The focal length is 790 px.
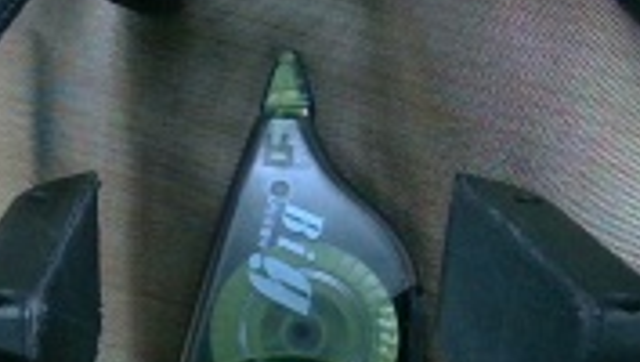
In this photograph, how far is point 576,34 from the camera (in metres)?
0.16

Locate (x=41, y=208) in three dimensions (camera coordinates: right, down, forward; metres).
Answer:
(-0.034, 0.003, 0.091)

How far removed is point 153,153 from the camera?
153 mm

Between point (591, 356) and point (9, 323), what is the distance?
5.3 centimetres

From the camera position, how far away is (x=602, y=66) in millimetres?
159

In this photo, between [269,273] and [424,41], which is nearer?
[269,273]

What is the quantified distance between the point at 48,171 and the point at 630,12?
0.12 meters

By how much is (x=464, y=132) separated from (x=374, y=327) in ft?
0.19

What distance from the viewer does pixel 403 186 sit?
15.2cm

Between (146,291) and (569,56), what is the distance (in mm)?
92

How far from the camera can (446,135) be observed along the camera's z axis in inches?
6.10

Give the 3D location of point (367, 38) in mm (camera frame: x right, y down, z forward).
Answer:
(9, -28, 160)

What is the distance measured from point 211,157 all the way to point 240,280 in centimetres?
4.3

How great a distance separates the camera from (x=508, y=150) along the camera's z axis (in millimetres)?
154

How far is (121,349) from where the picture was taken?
0.14 meters

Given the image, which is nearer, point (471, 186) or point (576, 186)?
point (471, 186)

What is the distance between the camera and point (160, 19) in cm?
16.1

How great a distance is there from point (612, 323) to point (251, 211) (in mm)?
60

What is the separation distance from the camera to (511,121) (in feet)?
0.51

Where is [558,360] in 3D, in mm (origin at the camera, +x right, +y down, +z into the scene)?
(22, 17, 78)

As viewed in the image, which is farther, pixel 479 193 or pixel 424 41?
pixel 424 41
